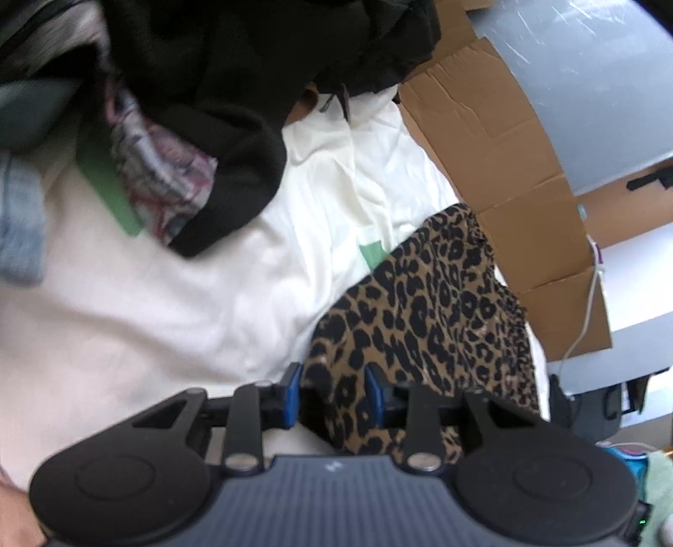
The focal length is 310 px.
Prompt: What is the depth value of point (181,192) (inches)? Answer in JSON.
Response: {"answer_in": 3.7}

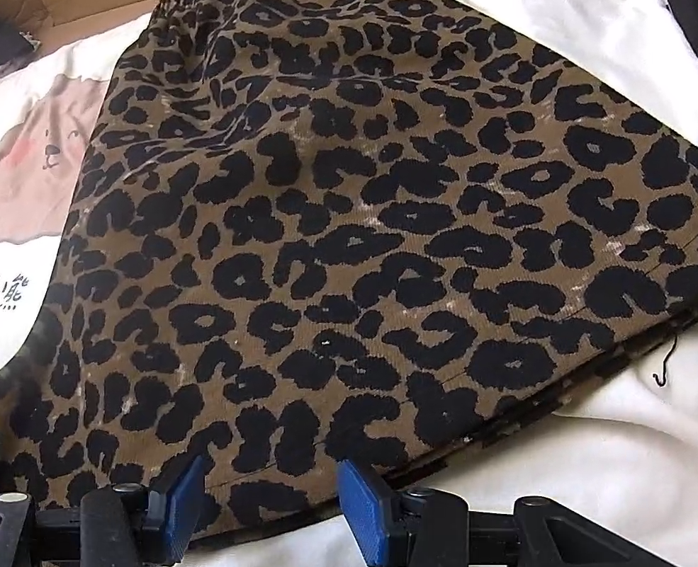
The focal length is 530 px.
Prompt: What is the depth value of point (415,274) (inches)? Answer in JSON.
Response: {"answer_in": 7.7}

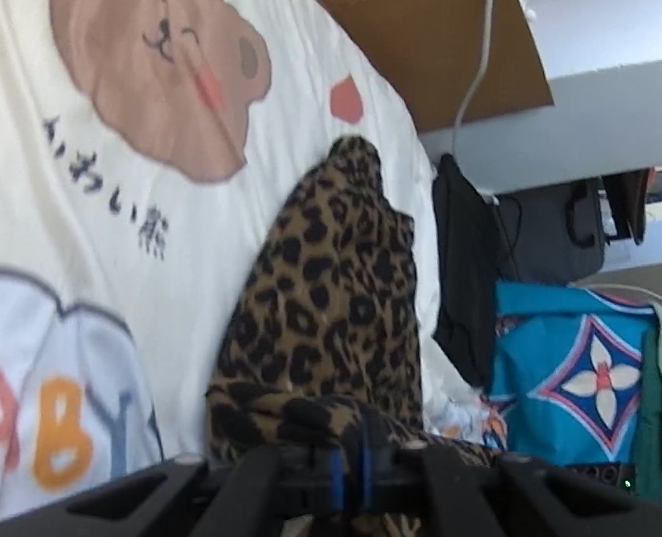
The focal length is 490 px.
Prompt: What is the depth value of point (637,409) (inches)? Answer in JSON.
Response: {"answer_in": 22.3}

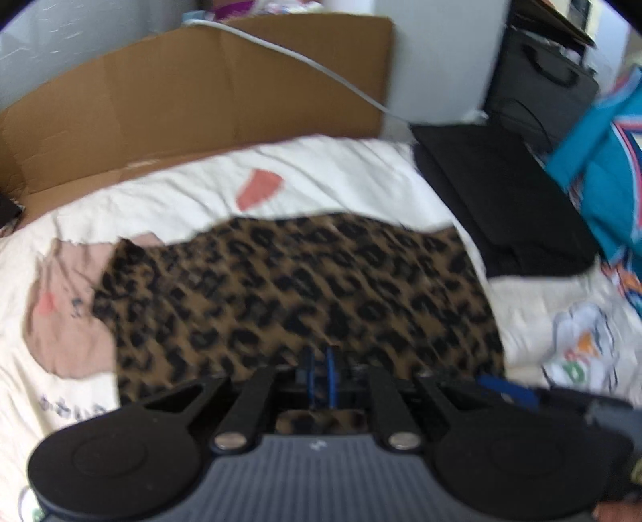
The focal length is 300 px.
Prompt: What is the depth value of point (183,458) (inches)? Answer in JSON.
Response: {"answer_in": 1.9}

